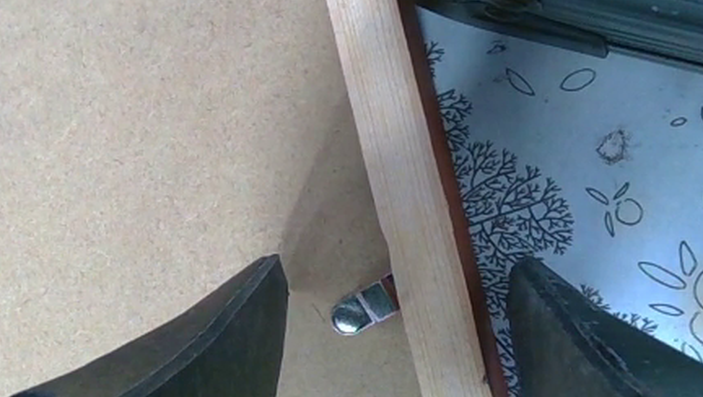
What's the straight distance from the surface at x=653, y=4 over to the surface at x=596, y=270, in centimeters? Around 6.9 cm.
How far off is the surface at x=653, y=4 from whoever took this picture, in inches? Around 3.6 in.
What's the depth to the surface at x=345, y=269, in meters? Around 0.157 m.
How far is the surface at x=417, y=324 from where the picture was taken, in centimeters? Around 14.2 cm.
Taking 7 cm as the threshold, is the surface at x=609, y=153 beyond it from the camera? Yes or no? Yes.
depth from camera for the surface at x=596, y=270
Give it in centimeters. Around 14.6 cm.
